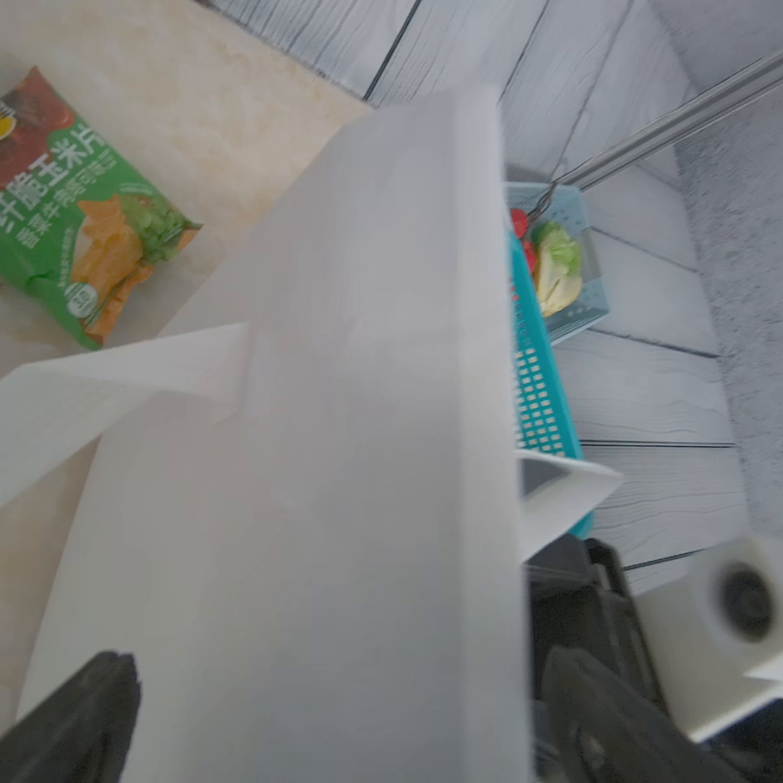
how much sideways and how much vertical for the gripper to target the snack packet at 4,175
Report lengths in centimeters.
Answer: Left by 18.8 cm, up by 9.0 cm.
how far ahead of the gripper tips is the snack packet at 4,175 along its axis
Report lengths in centimeters.
Answer: 22.5 cm.
